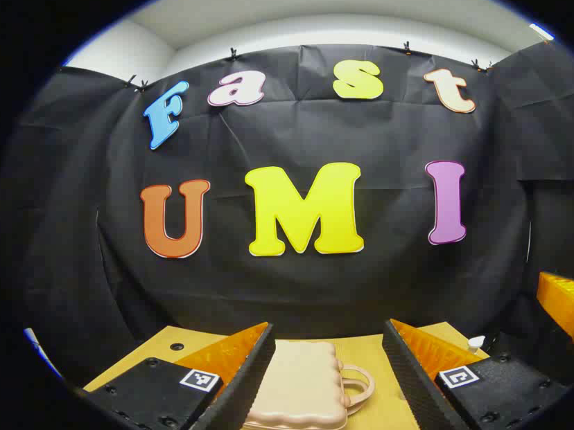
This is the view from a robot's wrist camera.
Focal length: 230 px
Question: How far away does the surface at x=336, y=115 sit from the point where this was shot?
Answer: 62.6 cm

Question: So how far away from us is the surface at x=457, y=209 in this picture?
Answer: 53.1 cm

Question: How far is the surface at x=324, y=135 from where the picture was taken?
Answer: 62.5 cm

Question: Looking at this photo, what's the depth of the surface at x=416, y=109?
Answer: 58.5 cm

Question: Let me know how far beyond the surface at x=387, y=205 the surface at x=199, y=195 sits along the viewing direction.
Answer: 9.8 cm

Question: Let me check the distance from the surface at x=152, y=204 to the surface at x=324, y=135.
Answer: 65.4 cm

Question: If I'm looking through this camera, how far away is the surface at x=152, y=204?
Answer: 70.6 cm

